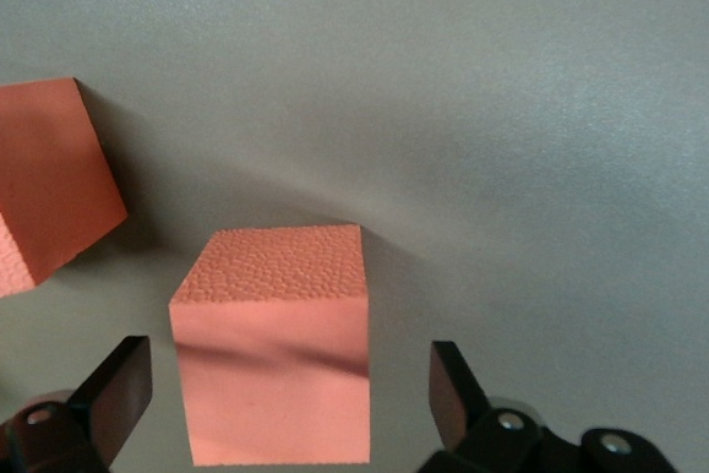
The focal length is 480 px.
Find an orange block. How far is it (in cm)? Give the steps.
Position in the image: (274, 346)
Edge pixels: (176, 348), (367, 344)
Size in the image = sqrt((367 - 176)^2 + (348 - 344)^2) = 191 px
Real size: about 5.8 cm
Distance = focal length * real size / size in the image = 480 * 5.8 / 191 = 14.6 cm
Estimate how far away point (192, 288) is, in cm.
14.9
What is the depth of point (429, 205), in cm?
19.1
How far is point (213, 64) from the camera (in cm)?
17.9
